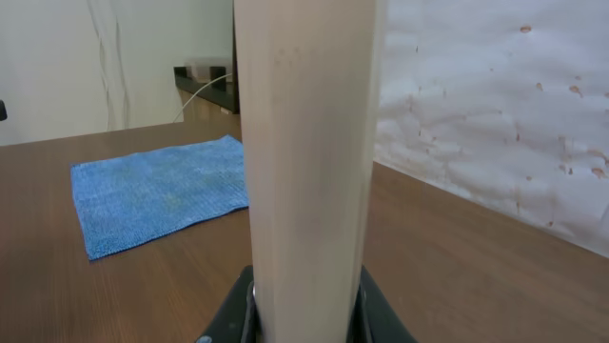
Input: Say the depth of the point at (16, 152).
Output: 61.0 cm
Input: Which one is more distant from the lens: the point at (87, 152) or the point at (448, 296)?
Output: the point at (87, 152)
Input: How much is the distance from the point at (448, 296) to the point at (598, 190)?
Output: 23.7 cm
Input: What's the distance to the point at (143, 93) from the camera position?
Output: 149.4 cm
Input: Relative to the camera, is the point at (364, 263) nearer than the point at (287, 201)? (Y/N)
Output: N
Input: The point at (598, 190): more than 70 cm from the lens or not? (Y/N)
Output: N
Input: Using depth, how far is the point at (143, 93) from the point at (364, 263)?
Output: 150.1 cm
